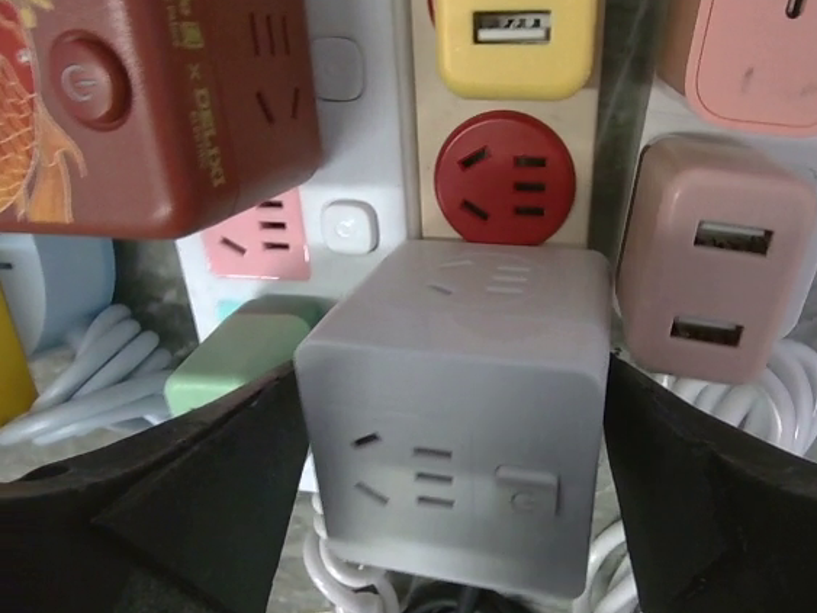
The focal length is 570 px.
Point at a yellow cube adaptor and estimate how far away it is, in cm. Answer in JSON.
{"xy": [517, 16], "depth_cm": 8.9}
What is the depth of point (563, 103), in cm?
13.7
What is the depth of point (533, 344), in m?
0.10
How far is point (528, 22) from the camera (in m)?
0.09
